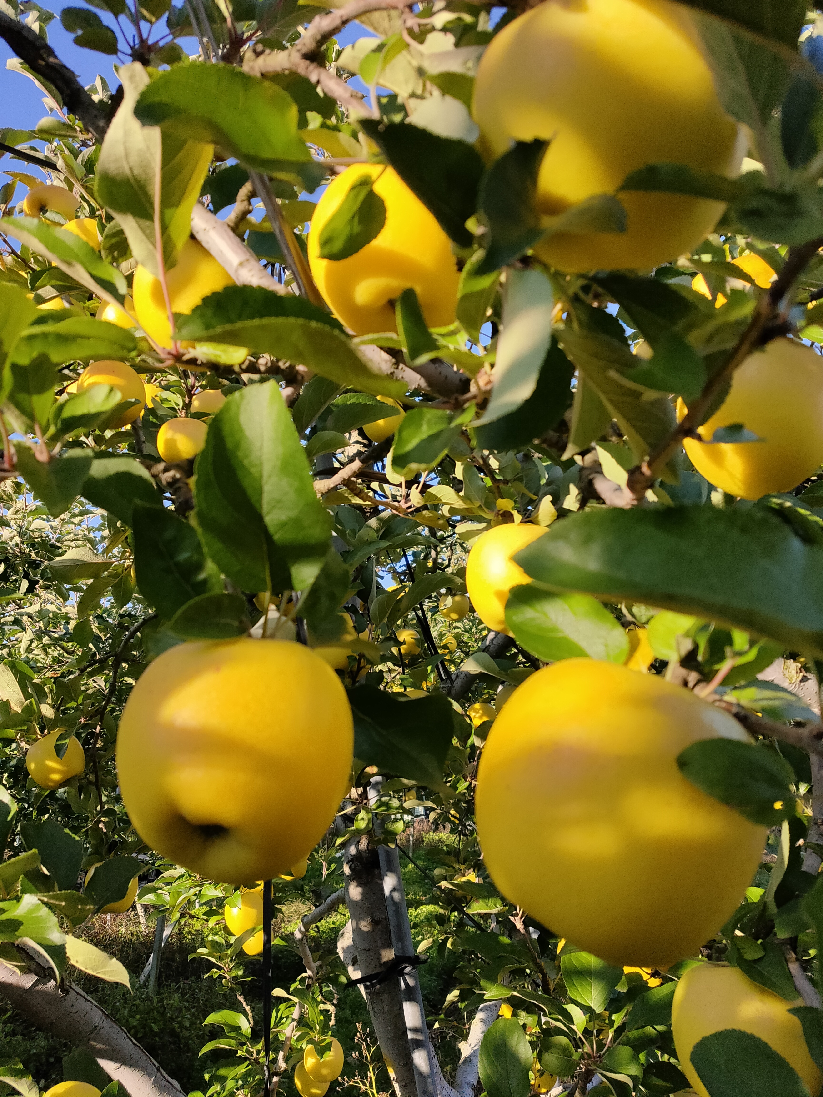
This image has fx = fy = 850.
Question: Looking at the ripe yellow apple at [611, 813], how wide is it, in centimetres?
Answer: about 9.3 cm

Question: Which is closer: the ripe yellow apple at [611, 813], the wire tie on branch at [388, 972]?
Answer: the ripe yellow apple

